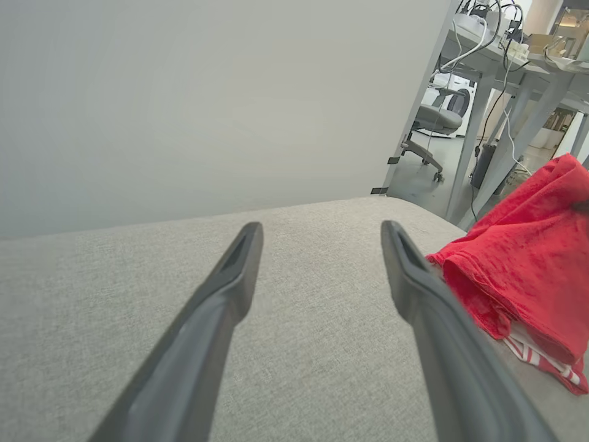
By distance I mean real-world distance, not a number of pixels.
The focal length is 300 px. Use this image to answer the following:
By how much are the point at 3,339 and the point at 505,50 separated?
1.25m

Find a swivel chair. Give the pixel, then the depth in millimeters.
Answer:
(432,120), 1858 millimeters

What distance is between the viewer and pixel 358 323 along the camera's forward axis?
0.897 feet

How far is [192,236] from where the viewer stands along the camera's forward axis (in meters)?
0.35

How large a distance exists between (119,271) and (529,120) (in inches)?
45.58

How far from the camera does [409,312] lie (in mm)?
80

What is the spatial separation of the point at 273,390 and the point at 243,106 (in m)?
0.48

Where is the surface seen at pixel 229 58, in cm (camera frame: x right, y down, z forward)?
(-10.7, -27.2, 49.5)

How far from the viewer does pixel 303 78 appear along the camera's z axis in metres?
0.57

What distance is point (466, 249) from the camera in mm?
319

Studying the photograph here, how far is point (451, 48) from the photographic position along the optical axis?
2.586 ft

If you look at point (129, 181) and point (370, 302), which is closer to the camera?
point (370, 302)

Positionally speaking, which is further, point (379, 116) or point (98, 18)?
point (379, 116)

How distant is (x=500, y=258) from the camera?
306mm

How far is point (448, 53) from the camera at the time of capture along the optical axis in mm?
798

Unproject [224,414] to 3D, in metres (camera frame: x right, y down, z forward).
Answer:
(-0.042, 0.119, 0.187)

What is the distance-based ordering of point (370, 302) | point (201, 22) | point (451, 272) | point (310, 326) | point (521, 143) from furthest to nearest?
point (521, 143)
point (201, 22)
point (451, 272)
point (370, 302)
point (310, 326)

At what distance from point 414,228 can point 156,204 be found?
468 mm
